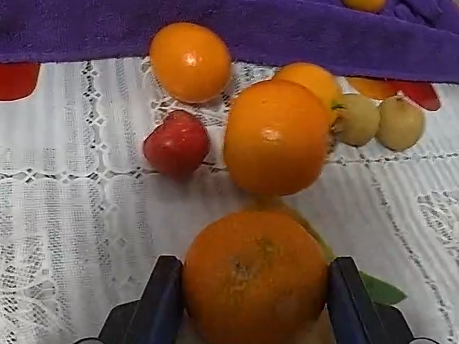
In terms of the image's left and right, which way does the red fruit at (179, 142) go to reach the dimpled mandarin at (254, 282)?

right

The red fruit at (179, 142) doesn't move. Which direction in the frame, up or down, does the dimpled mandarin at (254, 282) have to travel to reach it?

up

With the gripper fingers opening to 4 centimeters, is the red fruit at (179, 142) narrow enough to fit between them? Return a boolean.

True

